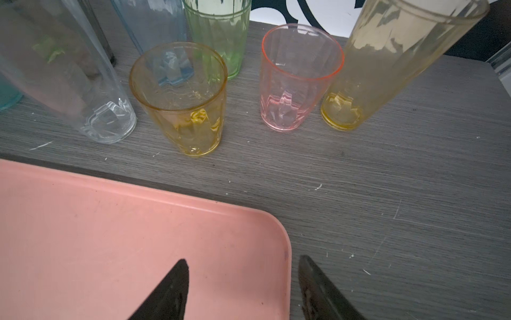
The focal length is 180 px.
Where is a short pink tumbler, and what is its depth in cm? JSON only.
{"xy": [295, 46], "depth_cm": 21.1}
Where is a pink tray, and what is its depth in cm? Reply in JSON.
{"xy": [94, 237], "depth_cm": 17.8}
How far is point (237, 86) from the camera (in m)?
0.280
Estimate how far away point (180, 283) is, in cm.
7.7
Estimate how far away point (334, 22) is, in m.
0.373
